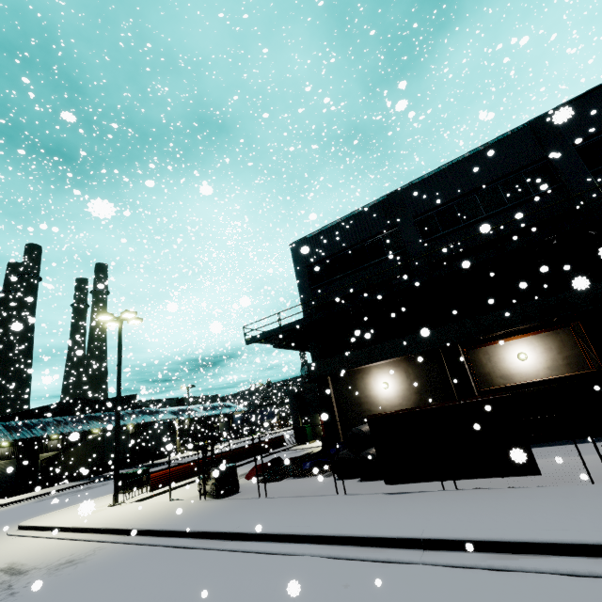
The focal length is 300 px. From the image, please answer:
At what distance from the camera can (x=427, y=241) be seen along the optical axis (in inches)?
714

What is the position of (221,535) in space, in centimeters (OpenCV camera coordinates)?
(-216, 637, 817)

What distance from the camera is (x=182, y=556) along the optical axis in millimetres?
7754

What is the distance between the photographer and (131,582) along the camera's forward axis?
6.82m

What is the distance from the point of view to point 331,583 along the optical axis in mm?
5281

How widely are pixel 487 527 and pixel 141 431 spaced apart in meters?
40.0

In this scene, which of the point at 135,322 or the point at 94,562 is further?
the point at 135,322

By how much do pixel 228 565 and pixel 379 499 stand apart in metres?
4.12

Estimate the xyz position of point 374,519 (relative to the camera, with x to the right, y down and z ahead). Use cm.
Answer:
(171, 508, 699)

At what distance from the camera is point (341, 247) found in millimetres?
21250

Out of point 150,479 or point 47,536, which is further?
point 150,479

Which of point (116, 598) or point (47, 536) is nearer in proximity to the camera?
point (116, 598)

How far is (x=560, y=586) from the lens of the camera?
417cm

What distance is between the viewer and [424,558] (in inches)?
211

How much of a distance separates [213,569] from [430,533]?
4769 mm

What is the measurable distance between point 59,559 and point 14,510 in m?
20.1

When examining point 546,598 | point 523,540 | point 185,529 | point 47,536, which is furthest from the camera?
point 47,536

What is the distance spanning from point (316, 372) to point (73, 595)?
13.7 metres

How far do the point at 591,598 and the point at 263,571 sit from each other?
5335 millimetres

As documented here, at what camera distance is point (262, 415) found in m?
73.2

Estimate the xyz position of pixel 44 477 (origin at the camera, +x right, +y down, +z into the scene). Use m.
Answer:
(-31.35, 21.57, 36.81)

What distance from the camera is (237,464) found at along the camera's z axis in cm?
2162

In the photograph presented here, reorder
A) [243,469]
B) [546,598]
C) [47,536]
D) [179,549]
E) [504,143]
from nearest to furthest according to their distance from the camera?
[546,598] < [179,549] < [47,536] < [504,143] < [243,469]
